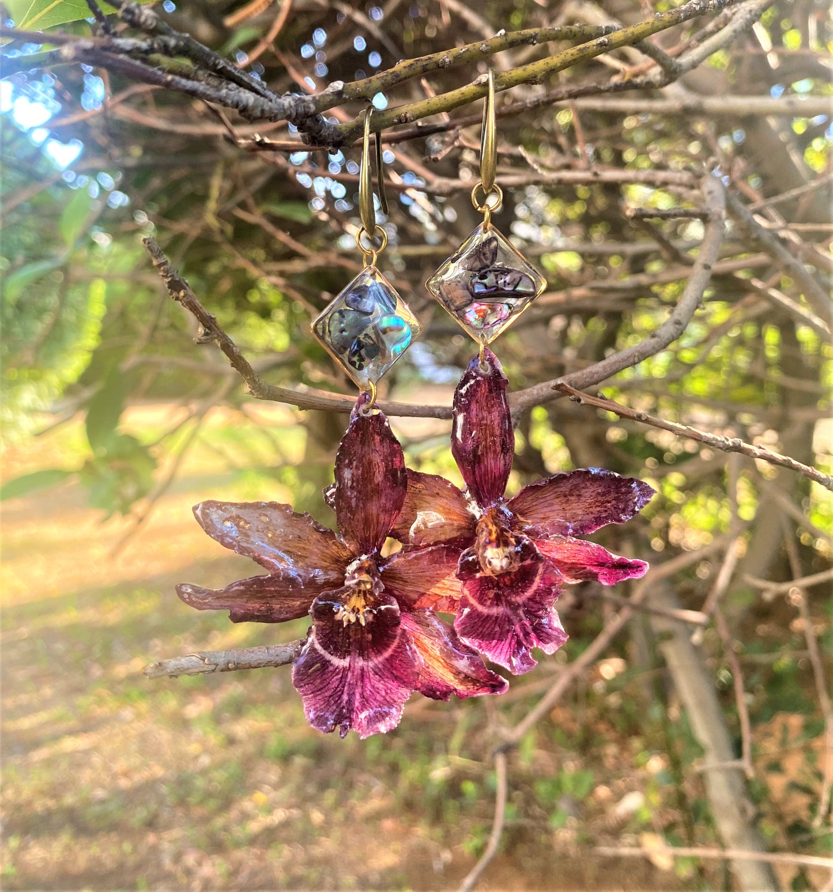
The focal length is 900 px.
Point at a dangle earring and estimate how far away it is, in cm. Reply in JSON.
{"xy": [369, 298], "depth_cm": 16.2}
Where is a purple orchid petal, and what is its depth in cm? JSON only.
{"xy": [483, 430], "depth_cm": 16.3}
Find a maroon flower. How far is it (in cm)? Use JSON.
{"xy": [351, 592], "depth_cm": 15.8}
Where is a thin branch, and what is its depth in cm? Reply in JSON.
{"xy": [226, 661], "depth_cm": 14.4}
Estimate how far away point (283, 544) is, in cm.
15.9
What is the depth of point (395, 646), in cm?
15.8
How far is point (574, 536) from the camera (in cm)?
16.5
